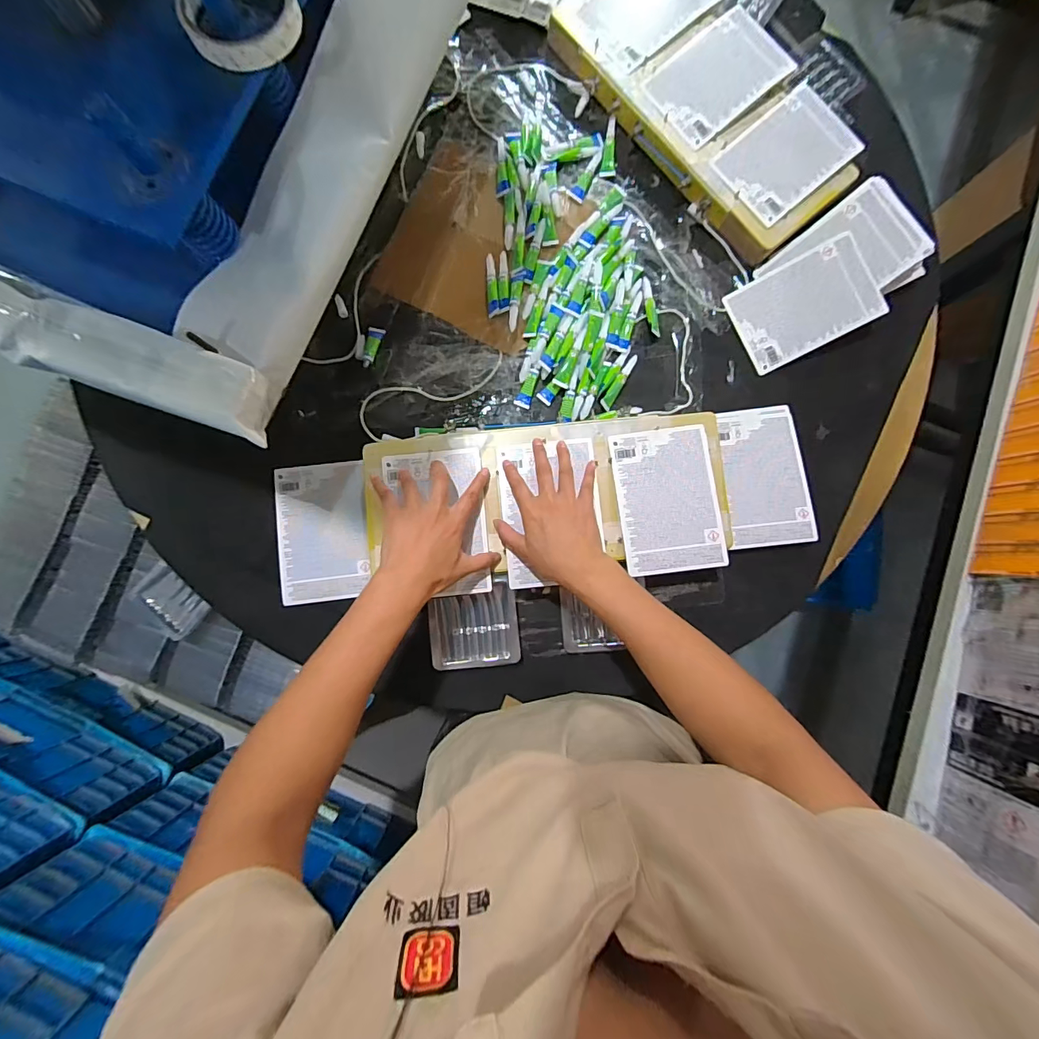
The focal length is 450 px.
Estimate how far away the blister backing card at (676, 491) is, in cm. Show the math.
Edges: (658, 429), (679, 572)
Physical span ≈ 17.1 cm
Apparent span = √((679 − 658)² + (572 − 429)²) = 145 px
Distance from the camera = focal length × physical span ÷ apparent span = 450 × 17.1 ÷ 145 = 53.1 cm
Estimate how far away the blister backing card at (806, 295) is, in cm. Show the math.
Edges: (737, 336), (868, 269)
Physical span ≈ 18.9 cm
Apparent span = √((868 − 737)² + (336 − 269)²) = 147 px
Distance from the camera = focal length × physical span ÷ apparent span = 450 × 18.9 ÷ 147 = 57.9 cm
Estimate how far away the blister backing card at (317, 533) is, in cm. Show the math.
Edges: (316, 464), (327, 602)
Physical span ≈ 17.1 cm
Apparent span = √((327 − 316)² + (602 − 464)²) = 138 px
Distance from the camera = focal length × physical span ÷ apparent span = 450 × 17.1 ÷ 138 = 55.8 cm
